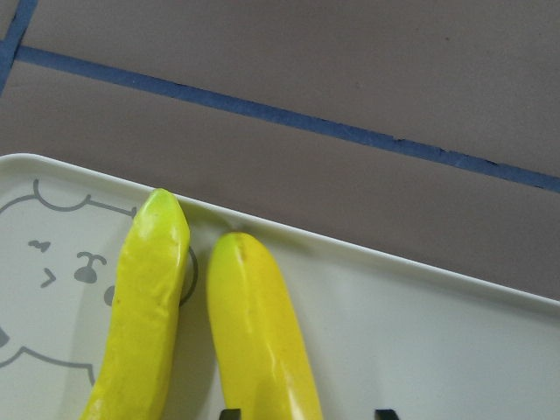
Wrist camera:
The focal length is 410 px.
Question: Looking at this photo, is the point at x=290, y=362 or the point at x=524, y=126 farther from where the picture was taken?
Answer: The point at x=524, y=126.

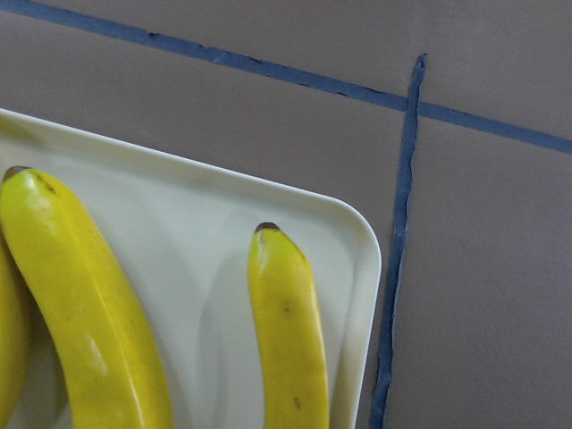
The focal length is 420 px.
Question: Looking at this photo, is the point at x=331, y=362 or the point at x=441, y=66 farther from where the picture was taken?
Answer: The point at x=441, y=66.

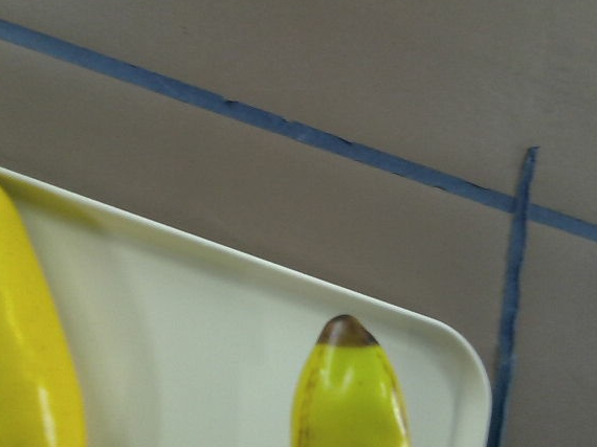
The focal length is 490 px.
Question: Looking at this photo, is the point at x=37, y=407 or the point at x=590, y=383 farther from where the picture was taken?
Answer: The point at x=590, y=383.

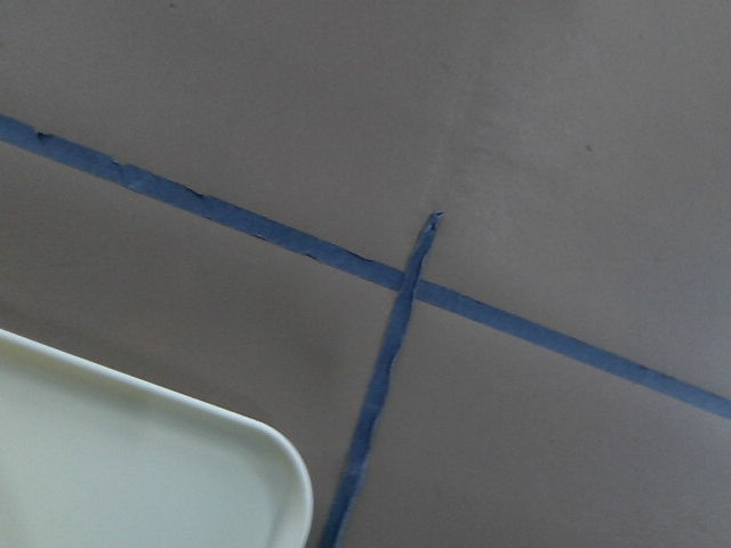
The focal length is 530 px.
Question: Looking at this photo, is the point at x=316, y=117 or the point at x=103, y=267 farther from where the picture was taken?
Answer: The point at x=316, y=117.

